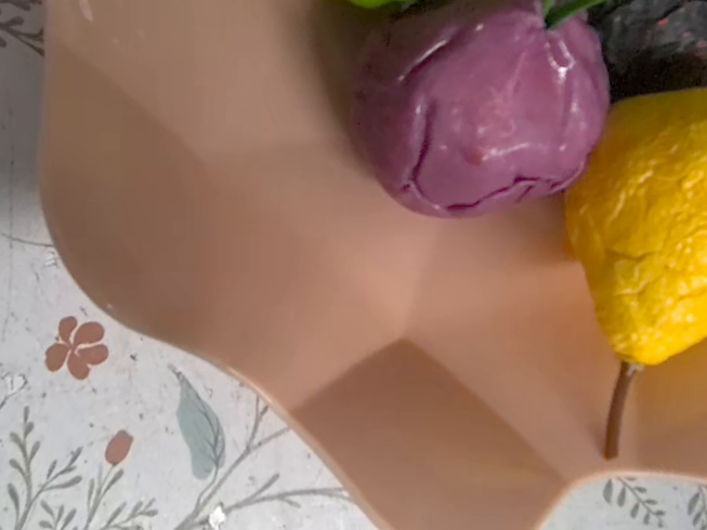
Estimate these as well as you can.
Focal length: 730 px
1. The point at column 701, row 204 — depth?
17.7 centimetres
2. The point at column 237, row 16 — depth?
18.4 centimetres
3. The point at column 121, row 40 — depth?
15.2 centimetres
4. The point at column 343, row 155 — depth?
20.3 centimetres
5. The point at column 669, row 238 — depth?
17.9 centimetres
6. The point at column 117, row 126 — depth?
14.4 centimetres
